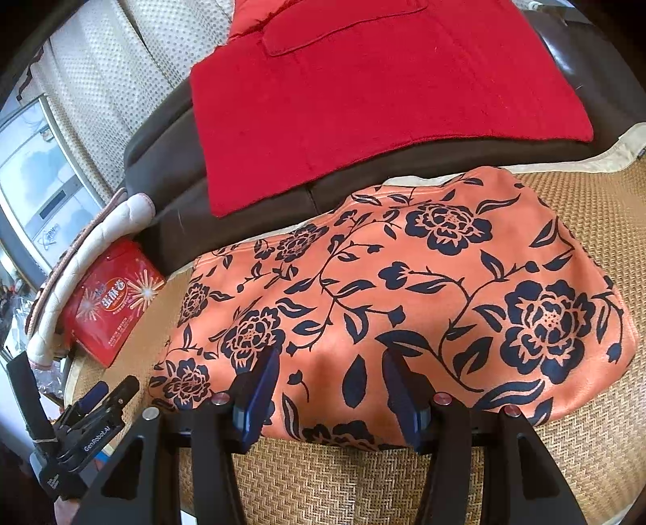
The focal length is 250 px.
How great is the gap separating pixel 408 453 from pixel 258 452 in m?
0.125

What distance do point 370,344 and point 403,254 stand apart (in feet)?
0.264

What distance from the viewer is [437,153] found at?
1.117 ft

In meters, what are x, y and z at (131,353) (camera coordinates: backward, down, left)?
(-0.386, 0.149, 0.407)

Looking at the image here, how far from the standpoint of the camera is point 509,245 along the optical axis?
153mm

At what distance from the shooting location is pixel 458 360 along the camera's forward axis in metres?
0.126

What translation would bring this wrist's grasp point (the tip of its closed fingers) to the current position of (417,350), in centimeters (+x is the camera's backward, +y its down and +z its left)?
(-1.2, 0.6, -5.5)

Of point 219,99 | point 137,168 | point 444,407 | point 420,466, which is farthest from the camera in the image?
point 137,168

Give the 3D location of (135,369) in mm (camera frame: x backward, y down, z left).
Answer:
(-341, 163, 355)

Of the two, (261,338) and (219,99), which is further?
(219,99)

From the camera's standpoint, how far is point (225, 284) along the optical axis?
0.961ft

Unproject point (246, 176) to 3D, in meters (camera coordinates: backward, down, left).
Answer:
(-0.434, -0.204, 0.153)

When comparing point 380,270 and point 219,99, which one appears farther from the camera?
point 219,99

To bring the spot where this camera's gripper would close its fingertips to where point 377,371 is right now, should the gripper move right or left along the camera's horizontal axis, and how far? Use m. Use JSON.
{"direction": "right", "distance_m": 0.031}

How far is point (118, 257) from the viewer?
452mm

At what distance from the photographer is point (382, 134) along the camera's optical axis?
1.136ft

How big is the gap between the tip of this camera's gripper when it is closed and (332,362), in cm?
3.9

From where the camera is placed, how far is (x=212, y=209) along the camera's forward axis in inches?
18.78

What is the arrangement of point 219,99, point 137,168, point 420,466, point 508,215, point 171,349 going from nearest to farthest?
point 420,466 → point 508,215 → point 171,349 → point 219,99 → point 137,168

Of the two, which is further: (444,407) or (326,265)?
(326,265)

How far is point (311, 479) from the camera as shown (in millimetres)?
137

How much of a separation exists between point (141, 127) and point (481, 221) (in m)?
0.940

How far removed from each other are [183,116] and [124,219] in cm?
31.1

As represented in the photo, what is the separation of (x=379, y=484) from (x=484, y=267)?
165mm

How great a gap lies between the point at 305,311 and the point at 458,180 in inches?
8.68

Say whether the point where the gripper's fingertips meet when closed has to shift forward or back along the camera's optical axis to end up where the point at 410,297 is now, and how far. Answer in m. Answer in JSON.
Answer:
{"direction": "forward", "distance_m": 0.038}

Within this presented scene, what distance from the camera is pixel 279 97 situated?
36.4 centimetres
